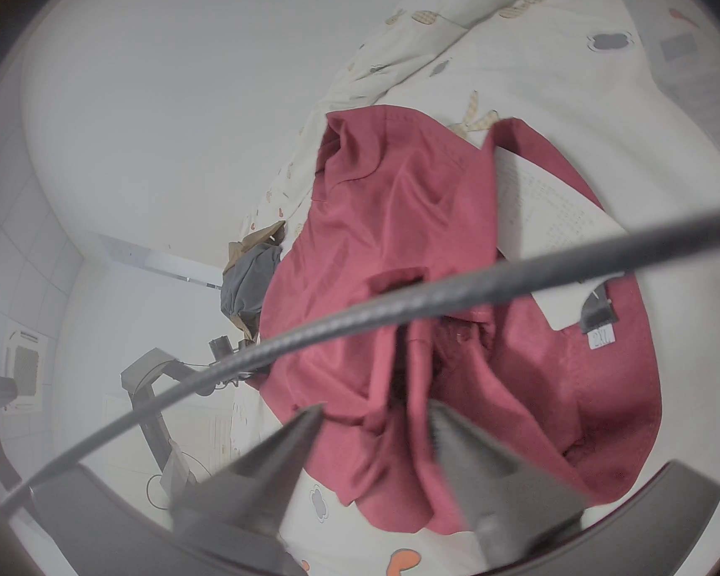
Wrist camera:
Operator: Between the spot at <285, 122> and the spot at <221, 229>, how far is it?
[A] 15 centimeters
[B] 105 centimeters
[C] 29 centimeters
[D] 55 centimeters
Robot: [B]
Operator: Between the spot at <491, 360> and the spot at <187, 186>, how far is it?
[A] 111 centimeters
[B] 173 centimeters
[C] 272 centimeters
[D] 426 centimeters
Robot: [B]
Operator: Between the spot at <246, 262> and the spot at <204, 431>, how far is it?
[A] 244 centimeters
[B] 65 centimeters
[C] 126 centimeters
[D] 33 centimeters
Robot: [A]
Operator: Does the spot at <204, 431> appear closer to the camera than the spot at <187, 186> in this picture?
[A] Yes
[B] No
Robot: [B]
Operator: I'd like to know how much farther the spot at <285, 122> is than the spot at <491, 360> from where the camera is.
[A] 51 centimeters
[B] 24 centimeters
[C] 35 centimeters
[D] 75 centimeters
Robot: [D]
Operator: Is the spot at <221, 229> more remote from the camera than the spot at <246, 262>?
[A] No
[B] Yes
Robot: [B]
